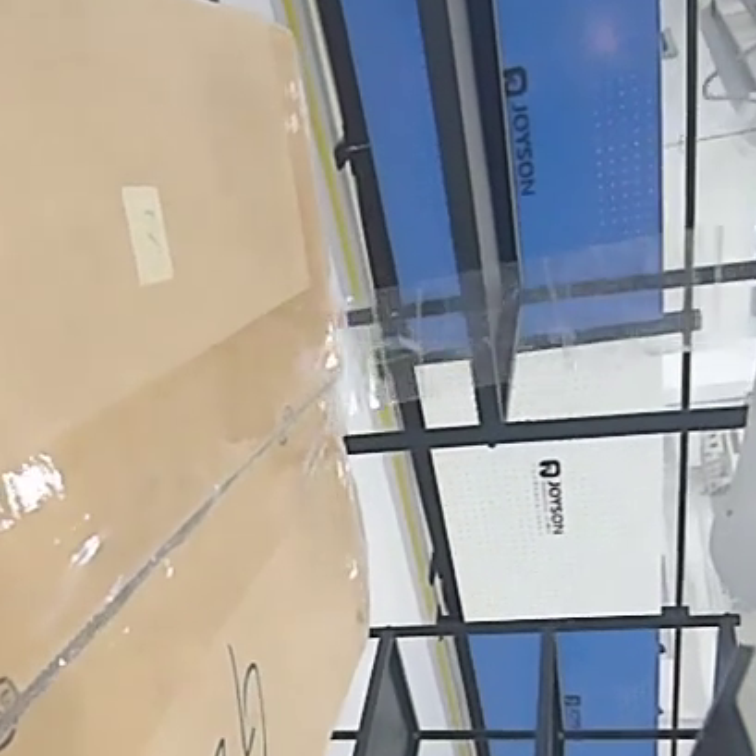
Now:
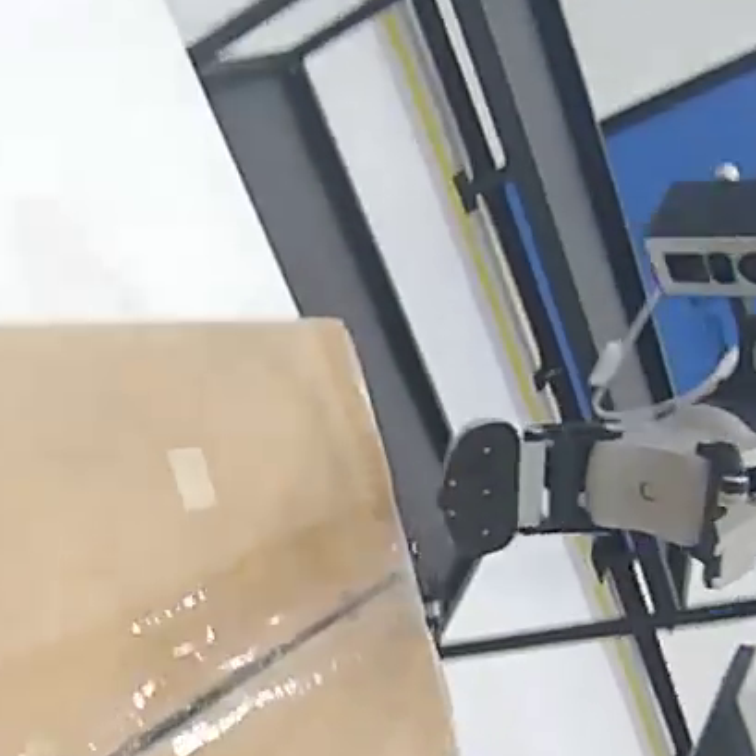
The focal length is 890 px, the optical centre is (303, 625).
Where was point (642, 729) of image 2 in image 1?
[409, 538]
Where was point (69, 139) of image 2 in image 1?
out of view
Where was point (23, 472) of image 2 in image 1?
out of view
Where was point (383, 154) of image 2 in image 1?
out of view
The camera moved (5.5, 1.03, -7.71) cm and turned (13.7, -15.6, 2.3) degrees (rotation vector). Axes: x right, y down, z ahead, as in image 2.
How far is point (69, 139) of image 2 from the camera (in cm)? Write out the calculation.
Match in image 1: out of view, so can't triangulate
Depth ~ 50.9 cm
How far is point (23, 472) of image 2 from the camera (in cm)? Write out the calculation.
Match in image 1: out of view, so can't triangulate
Depth ~ 23.2 cm
